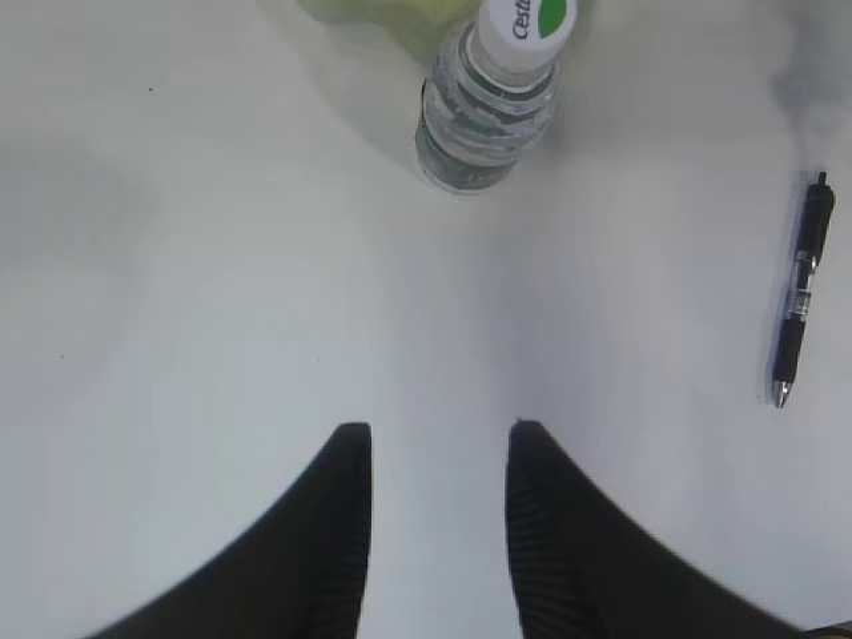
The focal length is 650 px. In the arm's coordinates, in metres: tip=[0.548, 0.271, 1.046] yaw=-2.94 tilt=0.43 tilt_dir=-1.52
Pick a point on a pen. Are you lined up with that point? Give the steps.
Pen: at (820, 196)
Spot straight below the gripper: (400, 380)
Error right in the picture ~ 0.256 m
Error up in the picture ~ 0.115 m
Picture right, in the arm's axes = (cos(yaw), sin(yaw)) = (cos(-2.94), sin(-2.94)) = (-0.980, -0.200)
Picture up, in the arm's axes = (-sin(yaw), cos(yaw)) = (0.200, -0.980)
Move = error right * picture right + error up * picture up = 0.256 * (-0.980, -0.200) + 0.115 * (0.200, -0.980) = (-0.228, -0.164) m
Target = tip + move = (0.548, 0.271) + (-0.228, -0.164) = (0.320, 0.107) m
Length of the move = sqrt((-0.228)**2 + (-0.164)**2) = 0.281 m
Lined up (within 0.02 m)? 0.281 >= 0.02, so no
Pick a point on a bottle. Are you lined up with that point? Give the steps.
Bottle: at (493, 87)
Spot straight below the gripper: (400, 380)
Error right in the picture ~ 0.031 m
Error up in the picture ~ 0.124 m
Picture right, in the arm's axes = (cos(yaw), sin(yaw)) = (cos(-2.94), sin(-2.94)) = (-0.980, -0.200)
Picture up, in the arm's axes = (-sin(yaw), cos(yaw)) = (0.200, -0.980)
Move = error right * picture right + error up * picture up = 0.031 * (-0.980, -0.200) + 0.124 * (0.200, -0.980) = (-0.006, -0.128) m
Target = tip + move = (0.548, 0.271) + (-0.006, -0.128) = (0.542, 0.143) m
Length of the move = sqrt((-0.006)**2 + (-0.128)**2) = 0.128 m
Lined up (within 0.02 m)? 0.128 >= 0.02, so no
